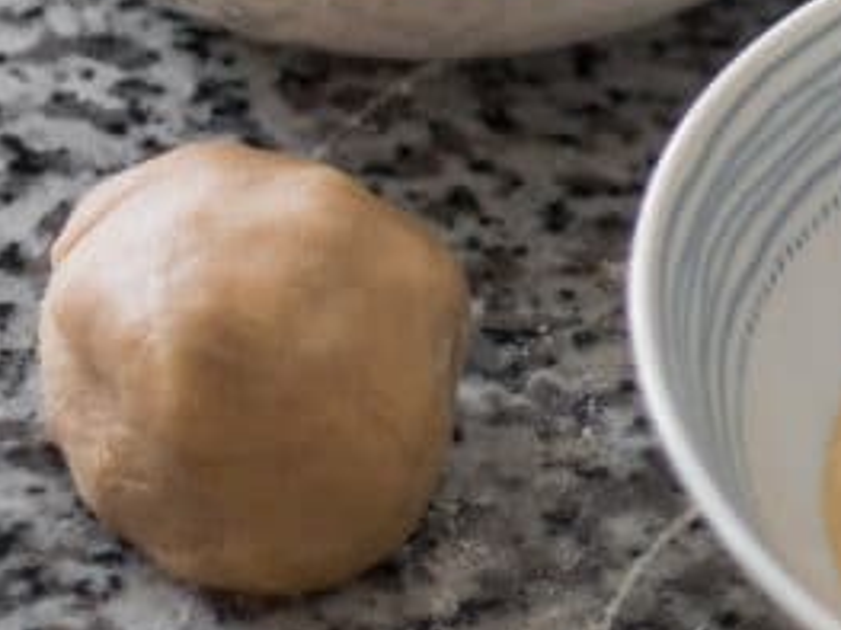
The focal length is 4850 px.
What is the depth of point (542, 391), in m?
0.819
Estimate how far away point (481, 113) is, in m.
0.872
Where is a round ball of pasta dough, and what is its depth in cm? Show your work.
Location: (251, 366)
Edge pixels: (145, 161), (356, 570)
Size in pixels = √((356 - 145)² + (570 - 161)²) = 460 px
Physical size ≈ 7.3 cm
Depth = focal length · physical size / size in pixels = 4850 · 7.3 / 460 = 77.0 cm
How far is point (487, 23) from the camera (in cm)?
82.7
